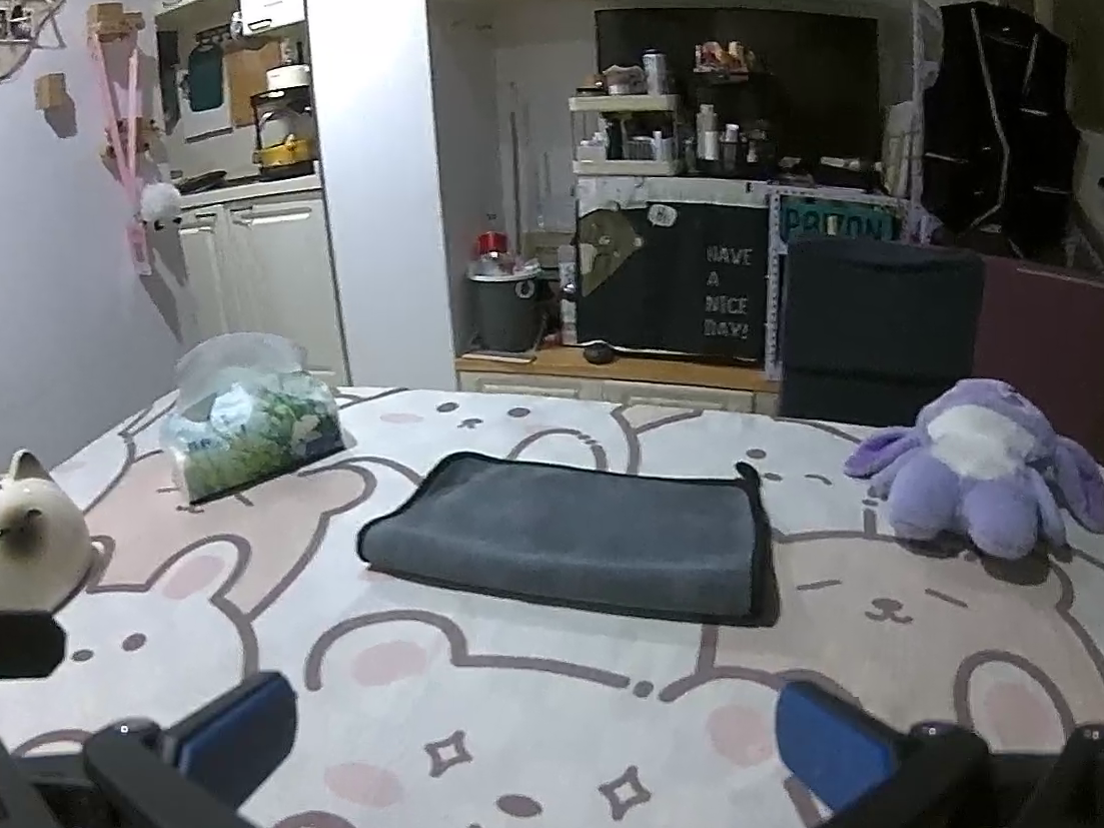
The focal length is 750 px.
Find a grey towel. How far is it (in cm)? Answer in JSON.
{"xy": [552, 534], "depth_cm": 58.2}
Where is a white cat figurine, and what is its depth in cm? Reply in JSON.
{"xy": [29, 530], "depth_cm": 50.7}
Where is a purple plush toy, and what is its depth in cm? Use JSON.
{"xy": [986, 471], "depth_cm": 52.4}
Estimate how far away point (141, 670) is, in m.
0.473
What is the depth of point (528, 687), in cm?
45.4
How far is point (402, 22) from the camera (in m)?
1.927
